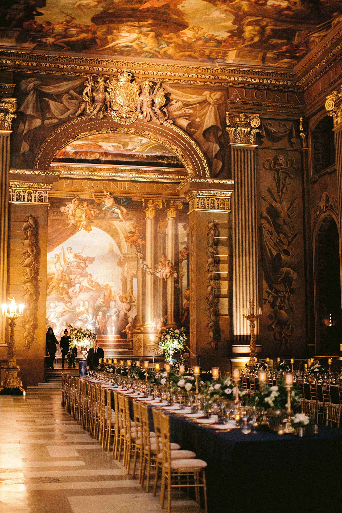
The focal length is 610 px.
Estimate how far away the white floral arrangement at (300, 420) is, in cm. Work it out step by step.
Endpoints: (291, 418), (312, 419)
Real size ≈ 20.2 cm
Size in pixels = √((312 - 291)² + (419 - 418)²) = 21 px
Distance = focal length · real size / size in pixels = 610 · 20.2 / 21 = 586.8 cm
